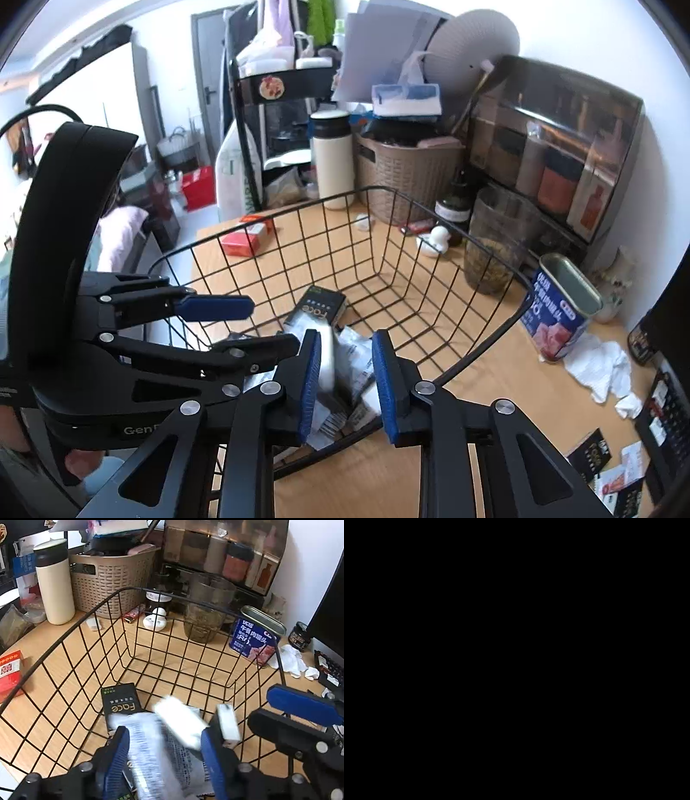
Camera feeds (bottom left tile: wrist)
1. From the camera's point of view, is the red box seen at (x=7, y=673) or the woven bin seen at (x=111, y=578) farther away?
the woven bin
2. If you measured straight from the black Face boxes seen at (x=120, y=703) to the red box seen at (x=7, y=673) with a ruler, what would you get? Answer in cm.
19.9 centimetres
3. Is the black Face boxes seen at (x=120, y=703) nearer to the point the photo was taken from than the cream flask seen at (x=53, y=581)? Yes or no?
yes
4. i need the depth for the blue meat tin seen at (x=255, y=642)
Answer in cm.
32.7 centimetres
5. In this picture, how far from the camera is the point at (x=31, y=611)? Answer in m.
0.371 metres
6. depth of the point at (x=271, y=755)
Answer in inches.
8.5 inches
